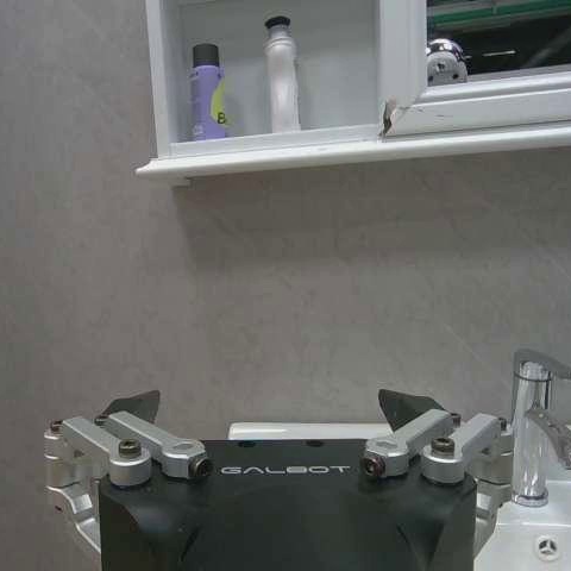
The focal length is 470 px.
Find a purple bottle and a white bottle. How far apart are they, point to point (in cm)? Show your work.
Purple bottle: pixel (206, 94), depth ~ 59.0 cm
White bottle: pixel (280, 74), depth ~ 58.8 cm
Offset in the image plane ~ 9.7 cm
Depth offset = 59.0 - 58.8 = 0.2 cm
Distance = sqrt(offset in the image plane**2 + depth offset**2) = sqrt(9.7**2 + 0.2**2) = 9.7 cm
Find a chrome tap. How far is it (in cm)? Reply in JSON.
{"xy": [535, 441], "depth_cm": 55.9}
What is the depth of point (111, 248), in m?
0.724
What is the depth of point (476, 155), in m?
0.599
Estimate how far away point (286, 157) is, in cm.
53.8
